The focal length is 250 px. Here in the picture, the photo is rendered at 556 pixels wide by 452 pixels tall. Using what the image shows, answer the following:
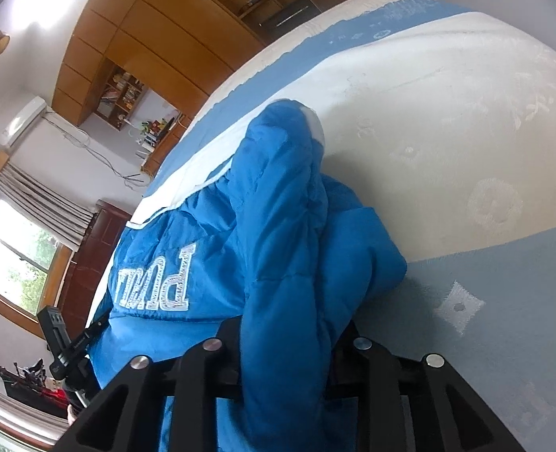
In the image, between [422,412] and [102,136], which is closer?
[422,412]

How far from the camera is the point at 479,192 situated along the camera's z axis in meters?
0.100

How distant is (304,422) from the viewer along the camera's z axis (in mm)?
60

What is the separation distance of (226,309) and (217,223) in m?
0.070

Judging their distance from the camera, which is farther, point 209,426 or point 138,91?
point 138,91

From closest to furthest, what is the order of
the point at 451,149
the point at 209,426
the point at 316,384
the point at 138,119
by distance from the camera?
1. the point at 209,426
2. the point at 316,384
3. the point at 451,149
4. the point at 138,119

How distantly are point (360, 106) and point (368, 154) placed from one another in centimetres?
7.5

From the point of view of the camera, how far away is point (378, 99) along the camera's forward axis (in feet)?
0.649

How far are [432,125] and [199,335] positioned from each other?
0.211 metres

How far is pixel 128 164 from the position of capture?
280.8cm

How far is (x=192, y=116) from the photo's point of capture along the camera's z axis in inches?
89.97

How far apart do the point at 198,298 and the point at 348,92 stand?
10.04 inches

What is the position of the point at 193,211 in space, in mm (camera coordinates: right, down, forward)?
(-80, -15, 221)

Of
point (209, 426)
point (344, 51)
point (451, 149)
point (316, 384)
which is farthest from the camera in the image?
point (344, 51)

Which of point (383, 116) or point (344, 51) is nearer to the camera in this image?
point (383, 116)

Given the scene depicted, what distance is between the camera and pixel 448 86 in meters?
0.146

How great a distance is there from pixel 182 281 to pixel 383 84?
0.260 m

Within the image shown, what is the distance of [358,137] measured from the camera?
0.190m

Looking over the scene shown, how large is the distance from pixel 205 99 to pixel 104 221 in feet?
5.733

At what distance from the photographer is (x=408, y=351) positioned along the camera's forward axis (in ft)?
0.293

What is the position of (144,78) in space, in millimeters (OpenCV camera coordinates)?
(-1354, -1497, 1863)

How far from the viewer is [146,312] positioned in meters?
0.178

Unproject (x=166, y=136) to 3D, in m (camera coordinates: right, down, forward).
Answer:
(-1.311, -1.054, 2.520)
